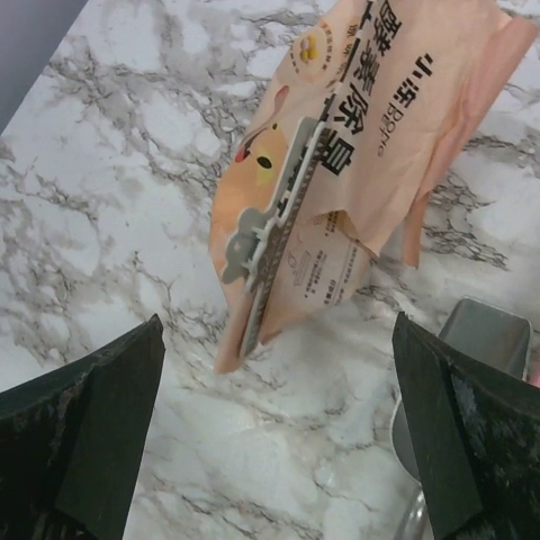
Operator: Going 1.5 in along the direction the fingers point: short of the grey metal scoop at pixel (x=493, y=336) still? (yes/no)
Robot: Yes
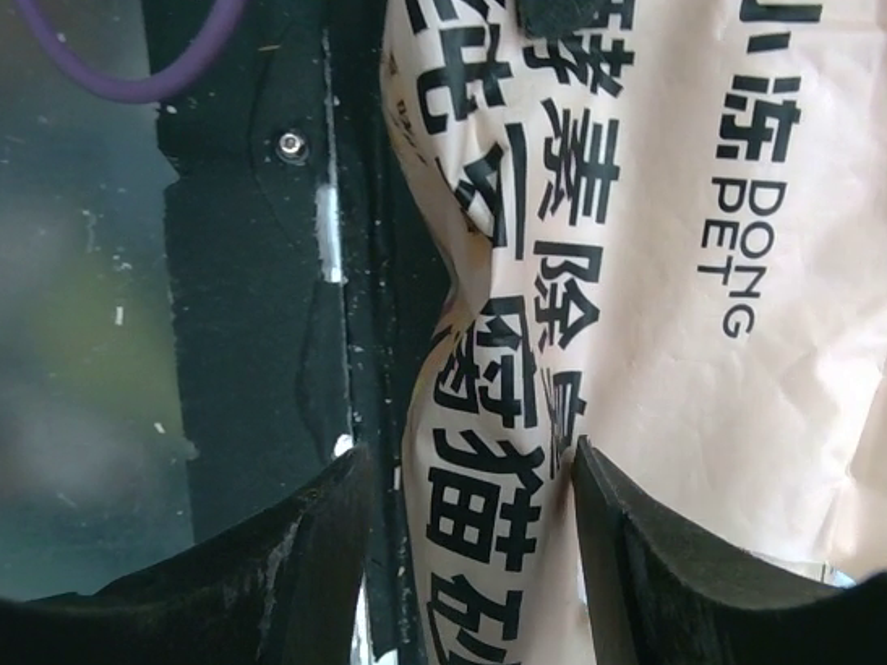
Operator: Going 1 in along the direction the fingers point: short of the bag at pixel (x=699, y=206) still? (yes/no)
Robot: Yes
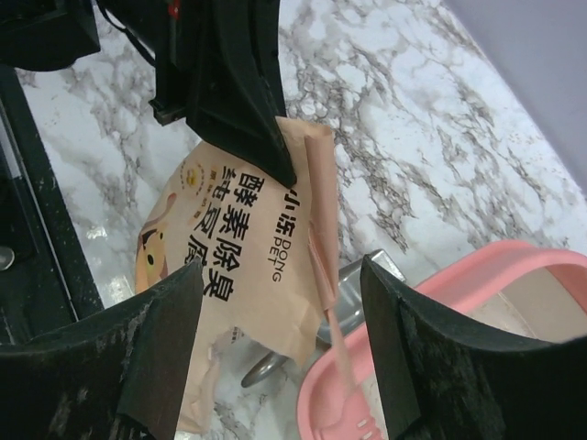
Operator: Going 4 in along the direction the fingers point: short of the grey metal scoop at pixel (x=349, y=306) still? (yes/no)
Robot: Yes
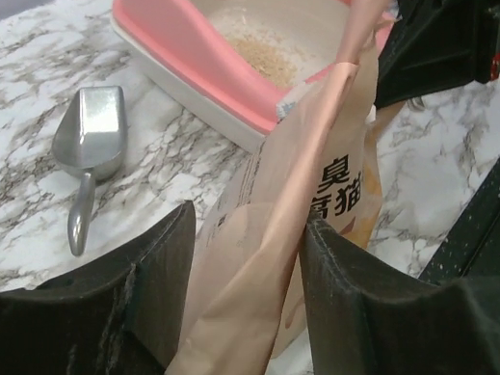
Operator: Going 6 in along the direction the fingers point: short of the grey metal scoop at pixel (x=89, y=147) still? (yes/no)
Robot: Yes
